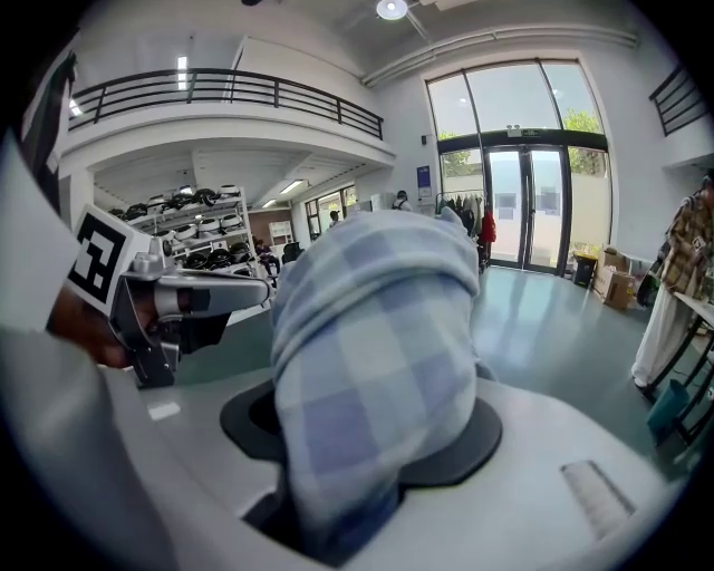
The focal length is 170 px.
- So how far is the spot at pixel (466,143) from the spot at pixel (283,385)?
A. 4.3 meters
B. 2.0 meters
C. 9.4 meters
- A.
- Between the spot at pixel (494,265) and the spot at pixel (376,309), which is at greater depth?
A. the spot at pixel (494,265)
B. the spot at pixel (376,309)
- A.
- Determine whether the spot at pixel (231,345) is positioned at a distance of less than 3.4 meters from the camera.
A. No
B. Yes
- B.
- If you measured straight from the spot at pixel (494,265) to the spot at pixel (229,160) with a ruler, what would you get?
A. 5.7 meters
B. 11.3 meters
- A.
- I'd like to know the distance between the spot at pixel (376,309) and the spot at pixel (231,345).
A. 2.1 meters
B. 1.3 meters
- A.
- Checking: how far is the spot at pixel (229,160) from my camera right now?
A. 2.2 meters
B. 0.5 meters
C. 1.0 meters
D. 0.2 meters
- A.
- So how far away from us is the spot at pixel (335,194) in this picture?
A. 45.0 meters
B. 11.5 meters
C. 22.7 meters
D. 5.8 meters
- D.
